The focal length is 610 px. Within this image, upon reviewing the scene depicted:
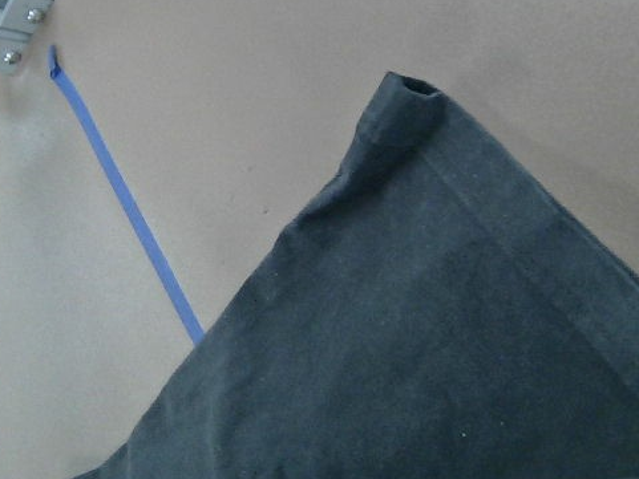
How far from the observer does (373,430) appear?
0.23 meters

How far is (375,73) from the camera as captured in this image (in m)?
0.24

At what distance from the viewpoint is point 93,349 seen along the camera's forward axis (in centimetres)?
35.3

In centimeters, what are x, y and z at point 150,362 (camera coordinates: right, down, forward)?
(-8.8, 6.5, 32.3)

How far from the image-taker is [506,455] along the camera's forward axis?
0.21 m

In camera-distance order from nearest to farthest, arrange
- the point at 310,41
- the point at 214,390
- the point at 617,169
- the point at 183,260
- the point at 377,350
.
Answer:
the point at 617,169 → the point at 377,350 → the point at 310,41 → the point at 214,390 → the point at 183,260

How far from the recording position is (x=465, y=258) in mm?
207

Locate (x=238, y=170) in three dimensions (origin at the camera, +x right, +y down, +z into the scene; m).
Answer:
(-0.037, -0.031, 0.279)

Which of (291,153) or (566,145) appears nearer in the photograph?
(566,145)

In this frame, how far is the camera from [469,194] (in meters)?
0.21

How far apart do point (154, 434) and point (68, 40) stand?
22.2 cm

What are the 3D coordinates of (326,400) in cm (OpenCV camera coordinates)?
(0.3, 6.4, 24.5)

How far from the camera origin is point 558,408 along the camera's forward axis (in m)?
0.19

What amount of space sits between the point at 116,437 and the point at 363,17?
0.852ft

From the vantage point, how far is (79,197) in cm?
35.3

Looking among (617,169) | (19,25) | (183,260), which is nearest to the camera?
(617,169)

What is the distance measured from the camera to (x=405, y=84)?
22.2 centimetres

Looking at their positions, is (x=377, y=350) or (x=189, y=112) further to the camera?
(x=189, y=112)

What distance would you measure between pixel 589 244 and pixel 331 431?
123 mm

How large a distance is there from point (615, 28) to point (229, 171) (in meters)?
0.17

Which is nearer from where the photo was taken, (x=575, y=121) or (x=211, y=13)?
(x=575, y=121)

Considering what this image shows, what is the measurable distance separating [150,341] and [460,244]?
7.28 inches

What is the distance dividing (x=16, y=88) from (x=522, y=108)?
1.041 feet
